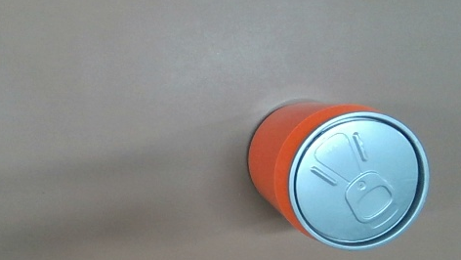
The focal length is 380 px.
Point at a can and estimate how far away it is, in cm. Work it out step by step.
Pixel: (343, 169)
Edge pixels: (306, 233), (369, 107)
Size in pixels = √((369 − 306)² + (233 − 107)²) = 141 px
Real size ≈ 16.1 cm
Depth = focal length × real size ÷ size in pixels = 380 × 16.1 ÷ 141 = 43.4 cm
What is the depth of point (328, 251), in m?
0.664
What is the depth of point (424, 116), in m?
0.623
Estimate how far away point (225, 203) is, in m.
0.649
